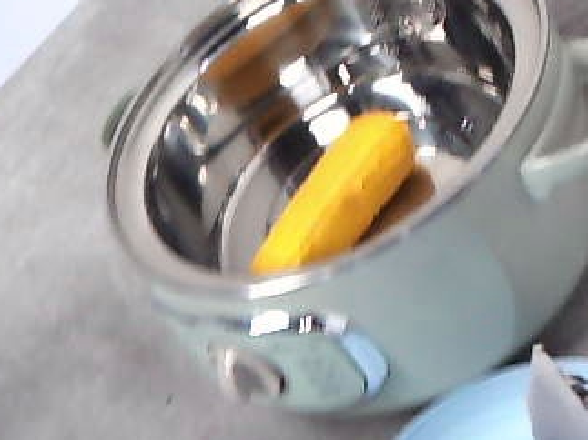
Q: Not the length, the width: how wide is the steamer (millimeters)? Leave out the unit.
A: 230
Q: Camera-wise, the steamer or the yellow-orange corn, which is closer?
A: steamer
